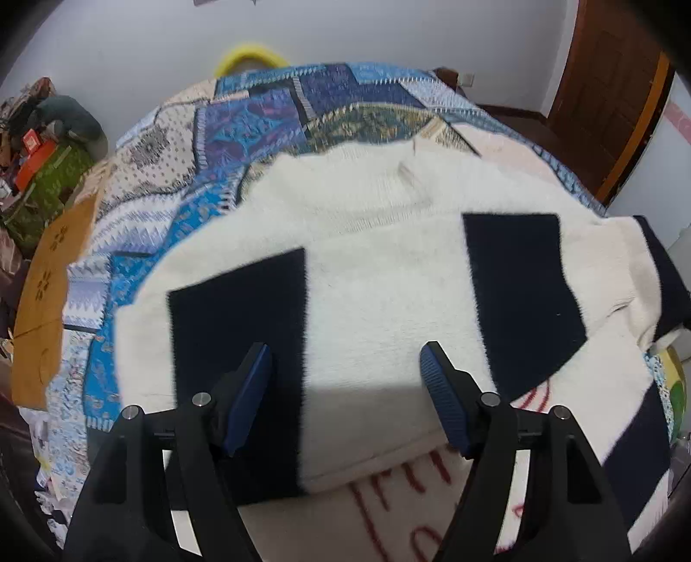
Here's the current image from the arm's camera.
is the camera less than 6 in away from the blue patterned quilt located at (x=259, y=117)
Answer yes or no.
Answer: no
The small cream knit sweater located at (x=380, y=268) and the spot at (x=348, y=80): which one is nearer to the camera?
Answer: the small cream knit sweater located at (x=380, y=268)
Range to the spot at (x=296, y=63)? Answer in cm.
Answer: roughly 94.6 cm
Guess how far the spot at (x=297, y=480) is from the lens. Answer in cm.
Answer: roughly 9.2 cm
